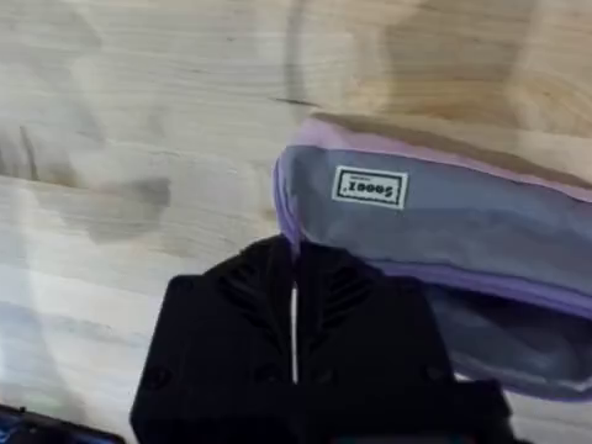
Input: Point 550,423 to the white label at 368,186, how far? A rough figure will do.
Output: Around 27 cm.
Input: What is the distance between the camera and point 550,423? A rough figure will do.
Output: I'd say 36 cm.
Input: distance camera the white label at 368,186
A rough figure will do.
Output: Looks like 25 cm.
